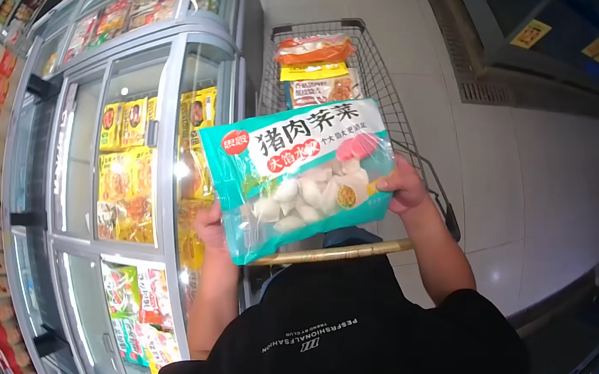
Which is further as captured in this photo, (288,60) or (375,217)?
(288,60)

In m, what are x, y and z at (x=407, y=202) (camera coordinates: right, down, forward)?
(0.170, 0.027, 0.385)

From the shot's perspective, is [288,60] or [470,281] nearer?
[470,281]

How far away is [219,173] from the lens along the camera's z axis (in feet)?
1.239

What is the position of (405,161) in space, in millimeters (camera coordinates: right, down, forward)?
(164, -38, 376)

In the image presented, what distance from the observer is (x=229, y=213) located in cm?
36.3

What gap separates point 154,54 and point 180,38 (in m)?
0.125

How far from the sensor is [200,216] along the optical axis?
1.186 feet

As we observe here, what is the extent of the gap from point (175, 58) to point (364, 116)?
0.659m

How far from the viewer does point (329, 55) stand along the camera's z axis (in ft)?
2.589

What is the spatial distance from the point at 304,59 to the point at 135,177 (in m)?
0.841

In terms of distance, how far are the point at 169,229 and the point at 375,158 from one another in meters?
0.558

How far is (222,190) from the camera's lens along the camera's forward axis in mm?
365

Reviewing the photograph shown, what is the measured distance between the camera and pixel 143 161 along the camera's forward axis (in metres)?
0.930

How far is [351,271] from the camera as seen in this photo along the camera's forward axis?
1.840 feet

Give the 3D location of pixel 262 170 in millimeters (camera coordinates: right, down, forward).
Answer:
(-51, -23, 353)

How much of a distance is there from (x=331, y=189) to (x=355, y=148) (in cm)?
6.9

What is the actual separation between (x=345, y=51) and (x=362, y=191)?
62.0cm

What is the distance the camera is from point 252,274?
1716 millimetres

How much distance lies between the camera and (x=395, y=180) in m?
0.351
